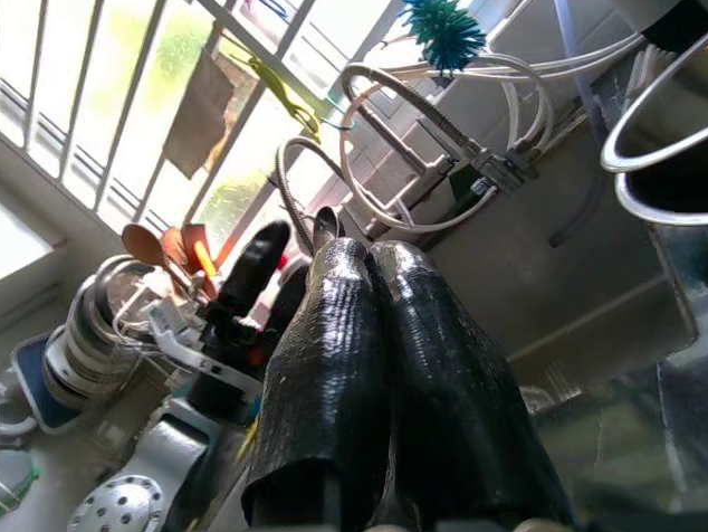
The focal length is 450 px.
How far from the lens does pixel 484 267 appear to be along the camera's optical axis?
24.70 inches

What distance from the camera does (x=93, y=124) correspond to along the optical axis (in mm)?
999

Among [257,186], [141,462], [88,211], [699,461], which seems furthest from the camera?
[88,211]

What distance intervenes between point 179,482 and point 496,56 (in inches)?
18.09

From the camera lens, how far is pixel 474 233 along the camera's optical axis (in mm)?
606

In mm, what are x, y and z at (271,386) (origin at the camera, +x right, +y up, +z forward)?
(-11, -16, 60)

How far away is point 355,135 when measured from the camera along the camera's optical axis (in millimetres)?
660

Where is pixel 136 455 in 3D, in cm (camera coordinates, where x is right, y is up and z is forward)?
(-14.4, -12.5, 29.4)

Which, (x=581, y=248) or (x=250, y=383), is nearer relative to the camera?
(x=250, y=383)

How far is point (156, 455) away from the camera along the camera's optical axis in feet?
0.95

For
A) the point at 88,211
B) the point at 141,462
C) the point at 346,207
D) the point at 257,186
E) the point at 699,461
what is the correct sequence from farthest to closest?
the point at 88,211 > the point at 257,186 > the point at 346,207 > the point at 141,462 > the point at 699,461

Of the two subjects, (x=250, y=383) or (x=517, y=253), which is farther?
(x=517, y=253)

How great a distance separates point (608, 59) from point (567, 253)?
23.4 cm

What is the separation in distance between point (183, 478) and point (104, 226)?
98.7 centimetres

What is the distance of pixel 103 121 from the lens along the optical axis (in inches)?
38.66

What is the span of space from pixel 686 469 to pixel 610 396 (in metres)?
0.04

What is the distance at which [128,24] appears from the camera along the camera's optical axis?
84.6cm

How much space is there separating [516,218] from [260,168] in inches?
19.61

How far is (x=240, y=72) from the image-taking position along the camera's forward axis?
29.44 inches

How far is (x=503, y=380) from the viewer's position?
6.1 centimetres

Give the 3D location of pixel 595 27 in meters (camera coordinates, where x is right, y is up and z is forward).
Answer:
(0.262, 0.258, 0.474)

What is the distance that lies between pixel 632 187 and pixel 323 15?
0.63m

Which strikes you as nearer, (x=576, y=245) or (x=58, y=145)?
(x=576, y=245)
